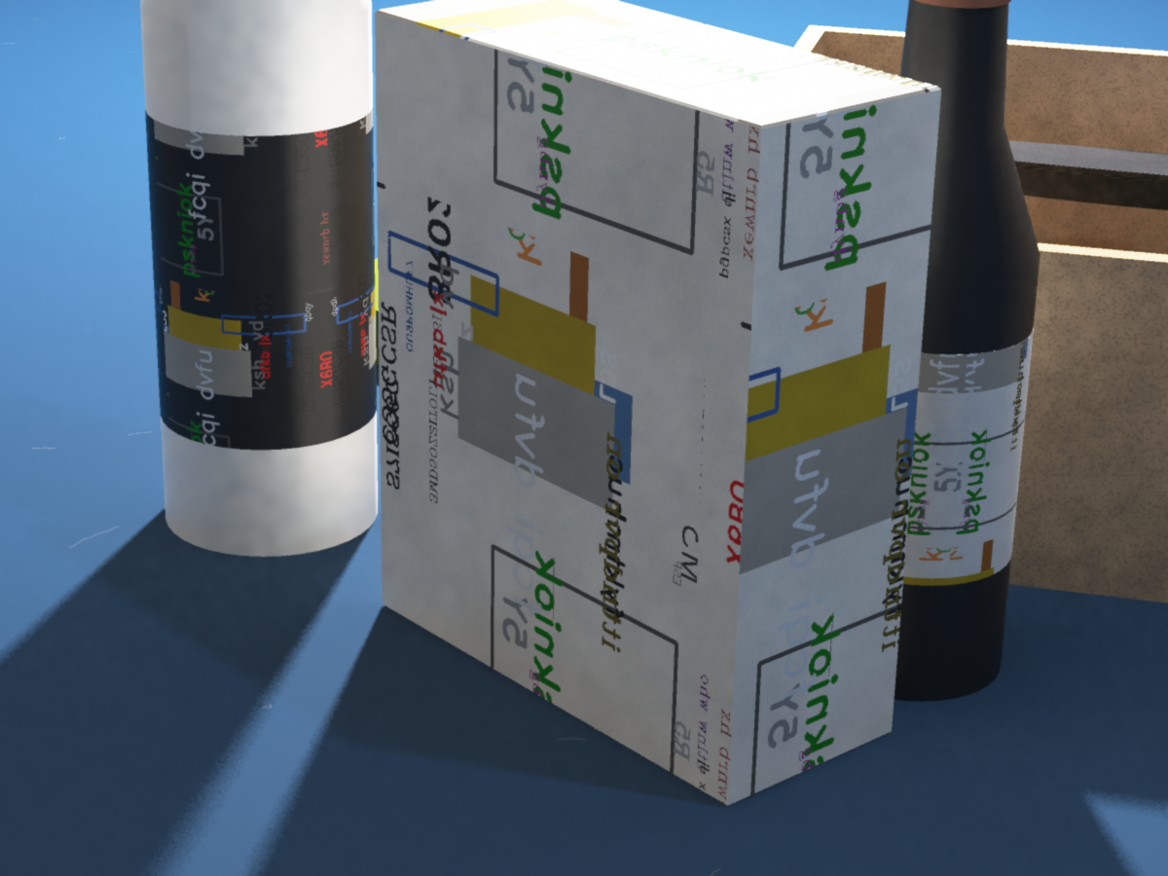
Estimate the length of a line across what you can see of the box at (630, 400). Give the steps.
Real size ≈ 21.6 cm
Opposite edges: (605, 733), (661, 13)
Apparent size = √((661 - 605)² + (733 - 13)²) = 722 px
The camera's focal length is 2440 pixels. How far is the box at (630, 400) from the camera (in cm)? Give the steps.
Distance = focal length · real size / apparent size = 2440 · 21.6 / 722 = 73.0 cm
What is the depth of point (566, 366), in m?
0.705
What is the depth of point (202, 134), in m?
0.790
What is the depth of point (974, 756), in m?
0.727
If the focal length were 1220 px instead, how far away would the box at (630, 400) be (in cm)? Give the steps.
Distance = focal length · real size / apparent size = 1220 · 21.6 / 722 = 36.5 cm
